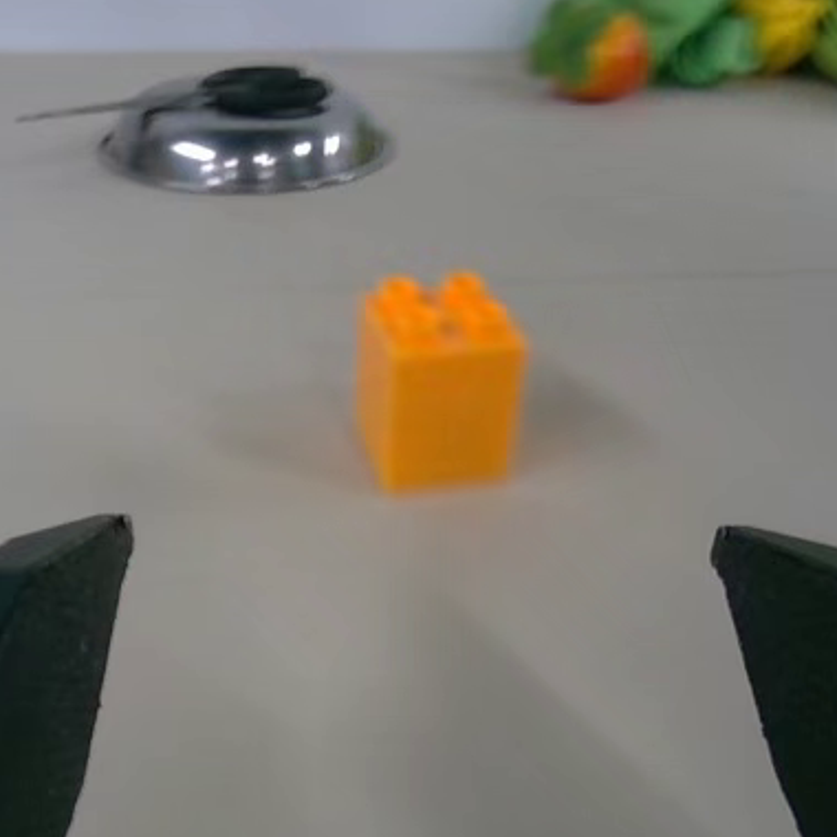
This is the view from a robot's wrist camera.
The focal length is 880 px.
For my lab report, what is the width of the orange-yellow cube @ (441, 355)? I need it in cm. Width-wise, the orange-yellow cube @ (441, 355) comes in at 4.3 centimetres.
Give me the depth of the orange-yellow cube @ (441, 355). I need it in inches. The distance from the camera to the orange-yellow cube @ (441, 355) is 7.9 inches.
